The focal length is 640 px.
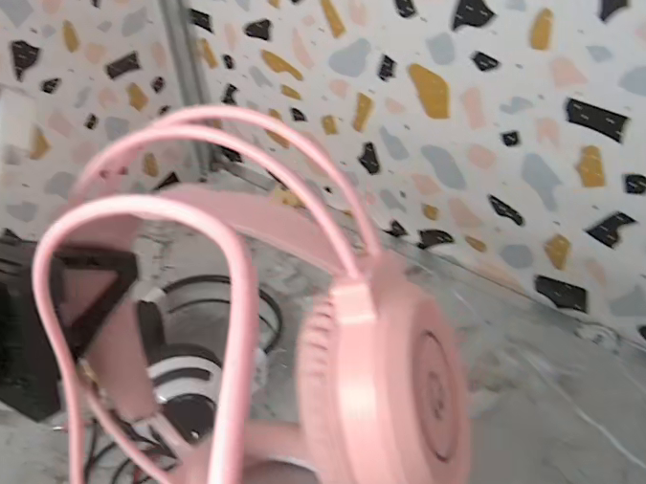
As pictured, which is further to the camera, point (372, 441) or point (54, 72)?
point (54, 72)

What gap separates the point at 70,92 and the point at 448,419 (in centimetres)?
67.4

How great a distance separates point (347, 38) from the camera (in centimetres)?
72.5

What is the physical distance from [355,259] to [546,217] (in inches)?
18.68

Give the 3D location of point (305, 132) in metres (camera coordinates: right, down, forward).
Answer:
(-0.030, -0.130, 0.847)

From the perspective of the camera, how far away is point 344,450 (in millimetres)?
252

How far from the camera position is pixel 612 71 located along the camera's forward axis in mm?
577

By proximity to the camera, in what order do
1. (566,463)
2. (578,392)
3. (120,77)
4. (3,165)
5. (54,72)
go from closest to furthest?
(3,165)
(566,463)
(578,392)
(54,72)
(120,77)

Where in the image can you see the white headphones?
[191,381]

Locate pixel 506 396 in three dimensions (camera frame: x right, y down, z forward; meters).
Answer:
(0.168, 0.140, 0.643)

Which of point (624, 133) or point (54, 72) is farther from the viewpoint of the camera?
point (54, 72)

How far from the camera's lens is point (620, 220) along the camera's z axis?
64.3 cm

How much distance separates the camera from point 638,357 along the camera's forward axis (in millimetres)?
679

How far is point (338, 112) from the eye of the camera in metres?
0.791

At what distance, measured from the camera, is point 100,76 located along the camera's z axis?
812mm

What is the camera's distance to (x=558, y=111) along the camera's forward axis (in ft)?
2.049

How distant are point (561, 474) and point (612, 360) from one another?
0.137 metres

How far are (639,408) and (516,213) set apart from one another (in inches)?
8.15
